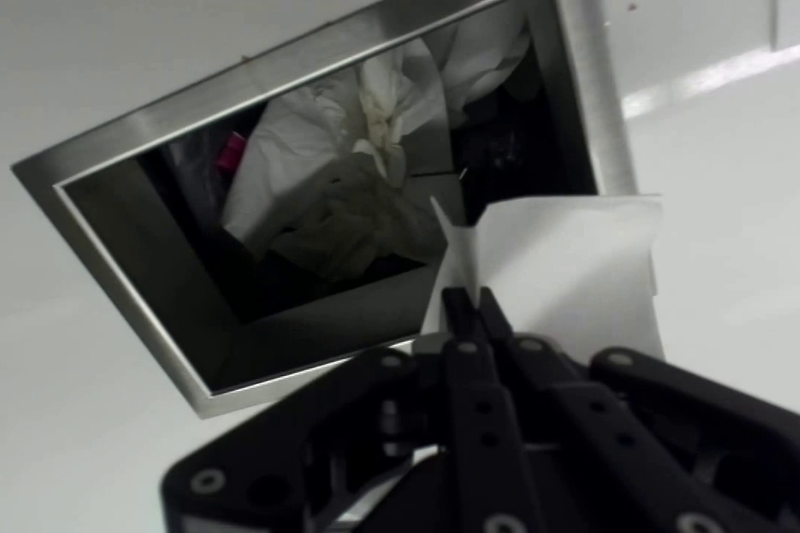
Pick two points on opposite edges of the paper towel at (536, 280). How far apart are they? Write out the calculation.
Real size ≈ 6.8 cm
Opposite edges: (436, 281), (656, 279)
Apparent size = √((656 − 436)² + (281 − 279)²) = 220 px
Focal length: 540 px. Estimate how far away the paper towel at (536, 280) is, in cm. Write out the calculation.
Distance = focal length × real size / apparent size = 540 × 6.8 / 220 = 16.7 cm
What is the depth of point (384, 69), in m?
0.421
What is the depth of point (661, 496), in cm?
7.4
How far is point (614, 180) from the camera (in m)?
0.260
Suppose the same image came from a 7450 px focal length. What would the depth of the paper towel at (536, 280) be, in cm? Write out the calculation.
Distance = focal length × real size / apparent size = 7450 × 6.8 / 220 = 230.3 cm
